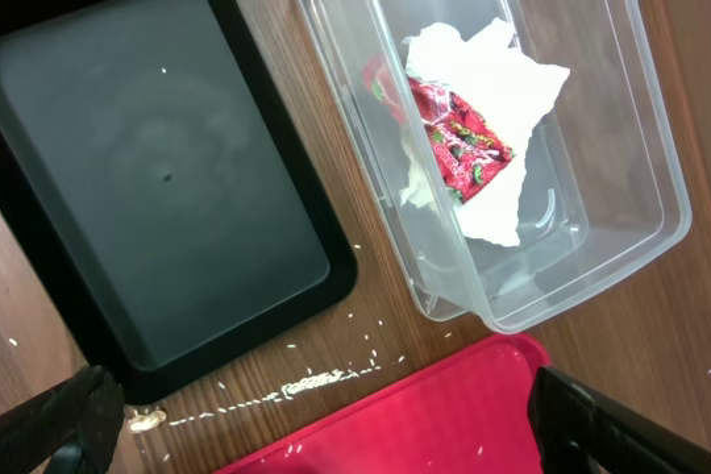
Prompt: What distance along the pointing axis separates the jaws from the black tray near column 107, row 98?
(A) 388 millimeters
(B) 240 millimeters
Response: (B)

Prompt: Along the line the hand is pointing, how far ahead of the fingertips does the white napkin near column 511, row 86 lie?
(A) 64 millimeters
(B) 136 millimeters
(C) 287 millimeters
Response: (C)

Prompt: Quick one: lateral offset from the jaws to the black tray?
(A) left: 153 millimeters
(B) right: 153 millimeters
Response: (A)

Prompt: Which one, up or down in the camera frame, makes the tool point straight at the white napkin?
(A) up
(B) down
Response: (A)

Prompt: If I wanted my jaws lined up with the white napkin, how far would I slide sideways?
(A) right: 148 millimeters
(B) left: 148 millimeters
Response: (A)

